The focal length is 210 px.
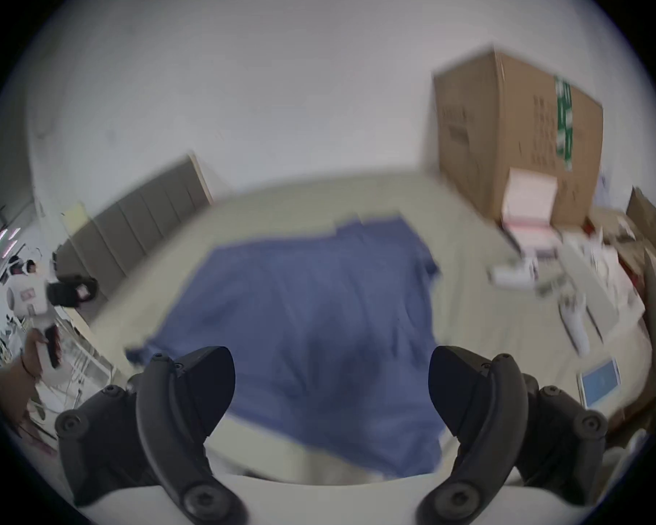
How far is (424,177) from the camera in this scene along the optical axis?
832 millimetres

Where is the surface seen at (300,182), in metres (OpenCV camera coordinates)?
(-0.151, -0.443, 1.078)

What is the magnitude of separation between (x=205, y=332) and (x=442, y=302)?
0.483m

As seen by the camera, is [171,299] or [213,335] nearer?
[213,335]

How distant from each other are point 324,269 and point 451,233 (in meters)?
0.348

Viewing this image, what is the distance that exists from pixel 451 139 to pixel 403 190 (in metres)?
0.352

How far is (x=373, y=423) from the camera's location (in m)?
0.207

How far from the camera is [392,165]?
1.002 meters

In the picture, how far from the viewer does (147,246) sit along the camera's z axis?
818 millimetres

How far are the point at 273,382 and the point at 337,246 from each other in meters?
0.341

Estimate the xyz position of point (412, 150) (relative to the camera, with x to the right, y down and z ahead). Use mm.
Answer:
(447, -589, 926)

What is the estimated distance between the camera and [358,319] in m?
0.344

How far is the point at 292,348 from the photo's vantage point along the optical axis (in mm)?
328

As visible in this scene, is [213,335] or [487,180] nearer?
[213,335]

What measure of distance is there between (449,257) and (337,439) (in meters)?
0.419

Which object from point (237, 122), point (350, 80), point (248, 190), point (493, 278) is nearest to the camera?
point (493, 278)

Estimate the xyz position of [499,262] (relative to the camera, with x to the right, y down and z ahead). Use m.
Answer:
(0.399, 0.003, 0.370)

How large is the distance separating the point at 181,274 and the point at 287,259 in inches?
16.11

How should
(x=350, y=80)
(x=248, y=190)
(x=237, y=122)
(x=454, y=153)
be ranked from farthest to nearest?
(x=248, y=190)
(x=237, y=122)
(x=350, y=80)
(x=454, y=153)

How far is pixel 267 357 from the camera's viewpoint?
0.321 m

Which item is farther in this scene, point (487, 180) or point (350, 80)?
point (350, 80)

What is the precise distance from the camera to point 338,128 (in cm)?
92.7

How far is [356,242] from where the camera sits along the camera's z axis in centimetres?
50.7
